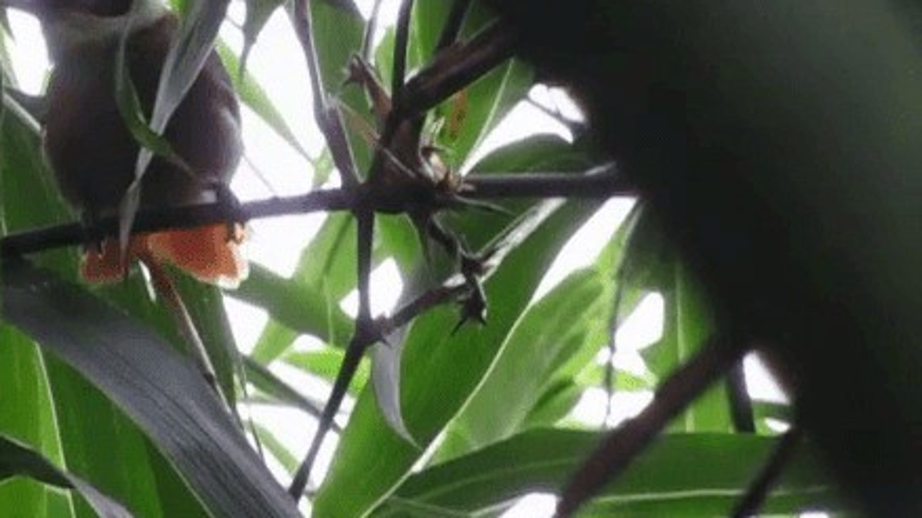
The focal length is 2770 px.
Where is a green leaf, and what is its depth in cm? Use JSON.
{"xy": [619, 504], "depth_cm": 113.2}
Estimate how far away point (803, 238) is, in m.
0.66
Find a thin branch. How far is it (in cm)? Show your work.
Pixel: (329, 201)
Edges: (1, 238), (626, 182)
Apparent span = sqrt((626 - 1)^2 + (238 - 182)^2) = 628 px
Actual span: about 22.9 cm
Depth = focal length * actual span / apparent span = 2770 * 22.9 / 628 = 101.0 cm
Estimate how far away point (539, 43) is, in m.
0.66
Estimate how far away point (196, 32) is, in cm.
93.0
